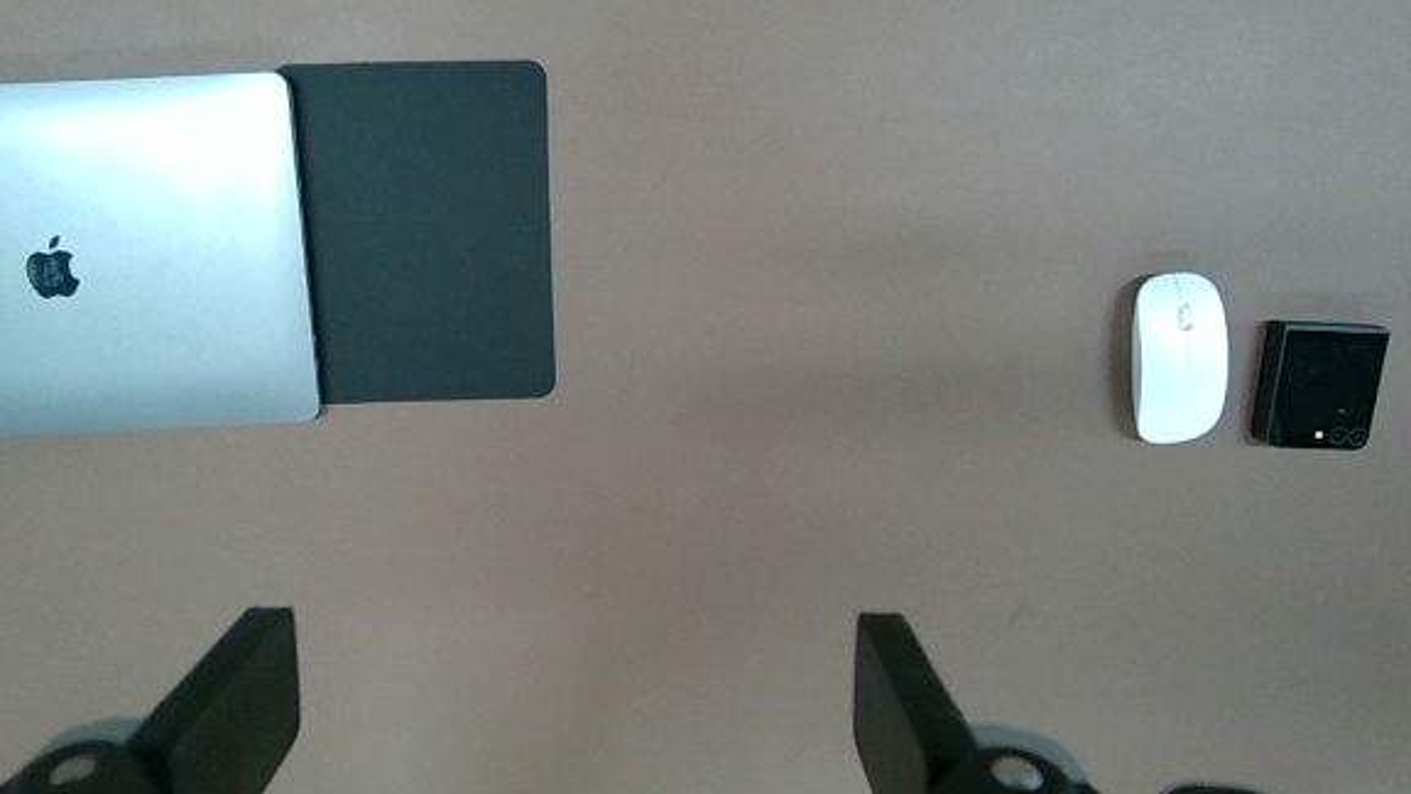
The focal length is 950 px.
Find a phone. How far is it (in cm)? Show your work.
Pixel: (1324, 383)
Edge pixels: (1314, 448), (1324, 321)
Size in the image = sqrt((1324 - 1314)^2 + (448 - 321)^2) = 127 px
Real size: about 8.5 cm
Distance = focal length * real size / size in the image = 950 * 8.5 / 127 = 63.6 cm
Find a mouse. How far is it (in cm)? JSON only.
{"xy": [1179, 359], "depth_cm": 59.5}
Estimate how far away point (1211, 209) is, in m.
0.61
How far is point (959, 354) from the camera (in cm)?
61.4
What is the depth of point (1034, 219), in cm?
60.2
